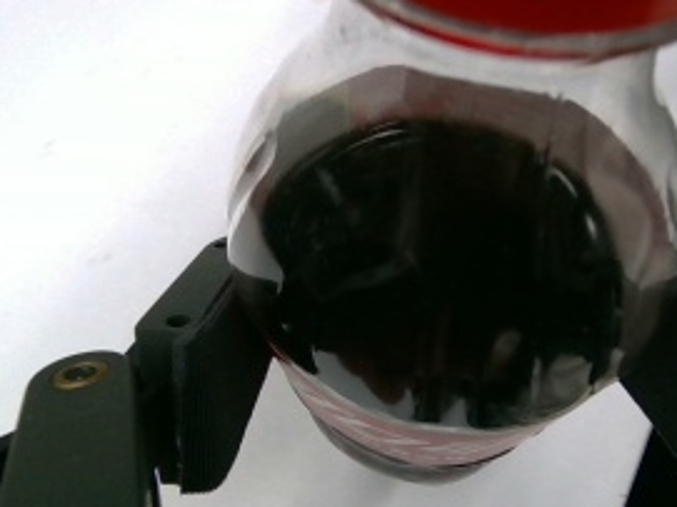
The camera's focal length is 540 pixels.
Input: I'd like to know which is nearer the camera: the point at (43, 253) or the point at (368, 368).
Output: the point at (368, 368)
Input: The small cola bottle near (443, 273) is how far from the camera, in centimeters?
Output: 6.7 cm
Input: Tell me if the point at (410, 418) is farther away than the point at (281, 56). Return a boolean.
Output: false
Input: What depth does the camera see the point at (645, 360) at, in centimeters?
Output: 9.1 cm
